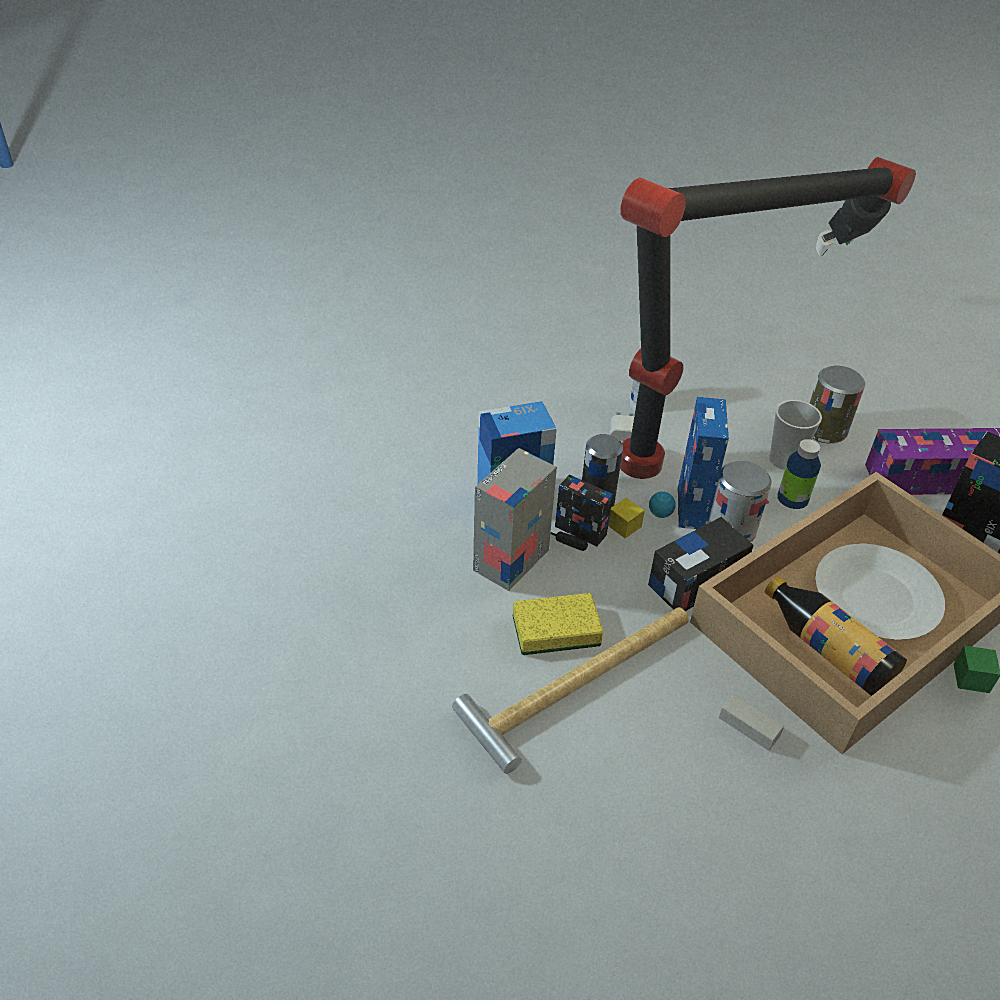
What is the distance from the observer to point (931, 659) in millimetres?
1267

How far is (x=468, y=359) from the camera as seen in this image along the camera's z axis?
1.813 m

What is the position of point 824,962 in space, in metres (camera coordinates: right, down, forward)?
(0.341, 0.486, 1.068)

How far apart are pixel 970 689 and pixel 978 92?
6.882ft

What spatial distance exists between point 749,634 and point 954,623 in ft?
1.072

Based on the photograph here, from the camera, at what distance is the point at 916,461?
154.4 cm

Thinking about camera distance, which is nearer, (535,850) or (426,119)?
(535,850)

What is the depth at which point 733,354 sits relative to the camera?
72.86 inches

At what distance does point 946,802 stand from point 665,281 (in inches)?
28.65

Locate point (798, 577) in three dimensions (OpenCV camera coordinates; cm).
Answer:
(42.8, 11.1, 145.7)

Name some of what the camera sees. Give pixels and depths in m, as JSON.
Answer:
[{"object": "ball", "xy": [662, 504], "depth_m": 1.511}, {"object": "hammer", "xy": [556, 691], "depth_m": 1.276}]

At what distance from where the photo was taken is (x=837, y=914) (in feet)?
3.628

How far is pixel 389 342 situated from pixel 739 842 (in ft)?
3.509

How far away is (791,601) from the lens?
135.8cm

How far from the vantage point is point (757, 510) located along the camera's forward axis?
1.452 meters

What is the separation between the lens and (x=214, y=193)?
7.280ft

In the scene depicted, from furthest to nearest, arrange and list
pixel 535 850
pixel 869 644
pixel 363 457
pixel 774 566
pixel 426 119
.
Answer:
pixel 426 119 > pixel 363 457 > pixel 774 566 > pixel 869 644 > pixel 535 850

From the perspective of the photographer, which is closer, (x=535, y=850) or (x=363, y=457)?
(x=535, y=850)
